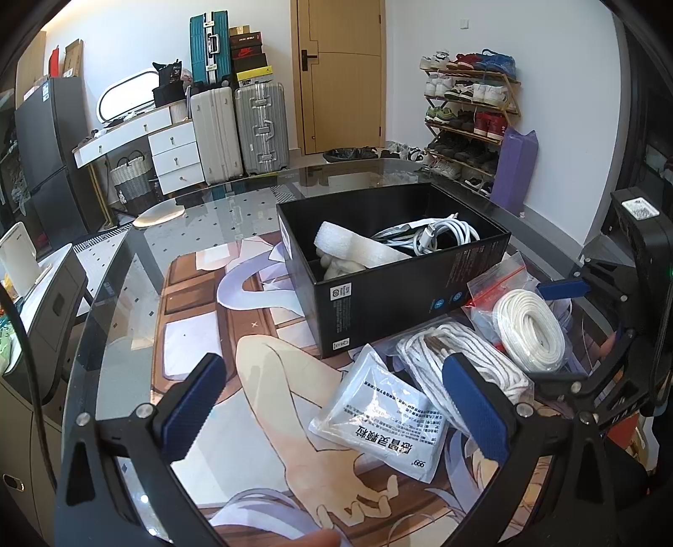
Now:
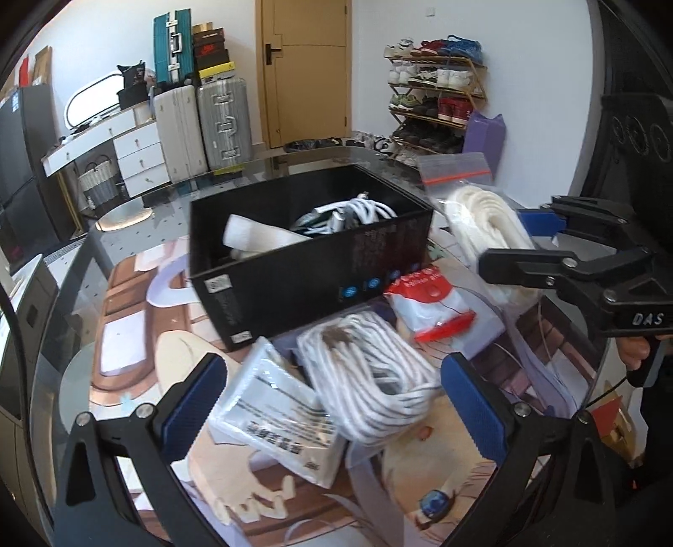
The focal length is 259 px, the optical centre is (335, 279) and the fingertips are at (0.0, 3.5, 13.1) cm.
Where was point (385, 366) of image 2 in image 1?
[482, 369]
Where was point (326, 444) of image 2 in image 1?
[431, 442]
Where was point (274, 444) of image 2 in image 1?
[384, 446]
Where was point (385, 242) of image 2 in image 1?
[474, 261]
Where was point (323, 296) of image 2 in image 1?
[417, 307]
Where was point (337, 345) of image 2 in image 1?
[441, 352]
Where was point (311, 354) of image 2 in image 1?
[416, 360]
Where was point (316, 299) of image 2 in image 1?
[410, 310]
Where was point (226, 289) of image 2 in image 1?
[345, 297]
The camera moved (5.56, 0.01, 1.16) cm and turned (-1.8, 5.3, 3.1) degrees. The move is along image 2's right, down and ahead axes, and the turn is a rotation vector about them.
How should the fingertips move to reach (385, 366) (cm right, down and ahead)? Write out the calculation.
Same point in image 1: (482, 369)
Lens distortion: too large to triangulate
Estimated depth ≈ 12.6 cm
Right of the camera ≈ 2.6 cm
Down from the camera ≈ 4.5 cm
Offset = (right, down, depth) - fingertips = (2.6, 4.5, 12.6) - (0.0, 3.5, 13.1) = (2.6, 1.0, -0.5) cm
Would closing now pinch that exact spot? maybe
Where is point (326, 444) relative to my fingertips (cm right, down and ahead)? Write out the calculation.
Same point in image 1: (431, 442)
Lens distortion: too large to triangulate
Estimated depth ≈ 11.9 cm
Right of the camera ≈ -0.5 cm
Down from the camera ≈ 8.9 cm
Offset = (right, down, depth) - fingertips = (-0.5, 8.9, 11.9) - (0.0, 3.5, 13.1) = (-0.5, 5.4, -1.2) cm
Would closing now pinch that exact spot? no
